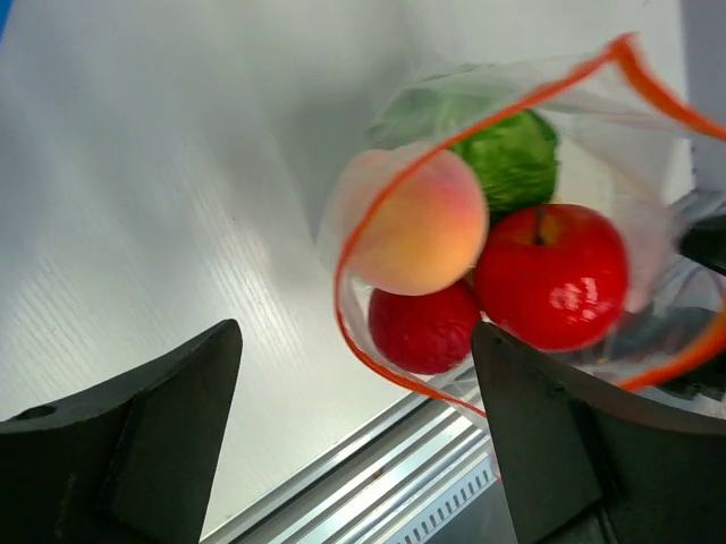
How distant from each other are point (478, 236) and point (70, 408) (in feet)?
0.519

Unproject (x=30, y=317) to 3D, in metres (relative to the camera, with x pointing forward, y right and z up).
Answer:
(0.268, -0.205, -0.026)

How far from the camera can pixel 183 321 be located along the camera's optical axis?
311mm

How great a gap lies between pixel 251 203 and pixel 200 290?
0.072m

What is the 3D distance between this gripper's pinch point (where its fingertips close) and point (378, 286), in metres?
0.064

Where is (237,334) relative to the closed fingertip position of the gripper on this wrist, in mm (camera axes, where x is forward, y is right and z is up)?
(-2, -41, 0)

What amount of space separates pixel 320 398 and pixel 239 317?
102 millimetres

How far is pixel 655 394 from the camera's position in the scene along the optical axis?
0.450m

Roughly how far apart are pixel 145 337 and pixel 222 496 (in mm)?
147

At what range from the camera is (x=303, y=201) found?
1.107 feet

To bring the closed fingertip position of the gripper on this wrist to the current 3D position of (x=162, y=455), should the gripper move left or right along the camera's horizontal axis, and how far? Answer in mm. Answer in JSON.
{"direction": "left", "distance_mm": 40}

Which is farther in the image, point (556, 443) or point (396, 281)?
point (396, 281)

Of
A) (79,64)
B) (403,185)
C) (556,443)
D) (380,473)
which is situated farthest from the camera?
(380,473)

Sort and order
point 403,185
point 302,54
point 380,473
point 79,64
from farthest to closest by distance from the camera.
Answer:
point 380,473
point 302,54
point 79,64
point 403,185

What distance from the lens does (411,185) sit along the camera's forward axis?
18.6 centimetres

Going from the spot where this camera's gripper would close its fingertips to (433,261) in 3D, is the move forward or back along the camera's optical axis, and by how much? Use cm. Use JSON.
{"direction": "forward", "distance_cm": 4.1}

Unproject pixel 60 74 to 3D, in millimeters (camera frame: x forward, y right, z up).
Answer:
(255, -177, 118)

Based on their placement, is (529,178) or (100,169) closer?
(529,178)

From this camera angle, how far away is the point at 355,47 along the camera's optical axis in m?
0.336

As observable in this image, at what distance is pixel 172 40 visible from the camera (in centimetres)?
27.8

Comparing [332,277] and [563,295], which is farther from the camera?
[332,277]

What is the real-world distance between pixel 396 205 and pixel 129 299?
20.5 centimetres

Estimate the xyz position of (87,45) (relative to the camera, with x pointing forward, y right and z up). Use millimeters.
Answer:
(258, -164, 136)

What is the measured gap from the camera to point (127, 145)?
27.7 cm

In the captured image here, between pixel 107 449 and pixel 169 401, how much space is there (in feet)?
0.074

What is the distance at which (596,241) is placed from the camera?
0.682ft

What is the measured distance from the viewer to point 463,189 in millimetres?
187
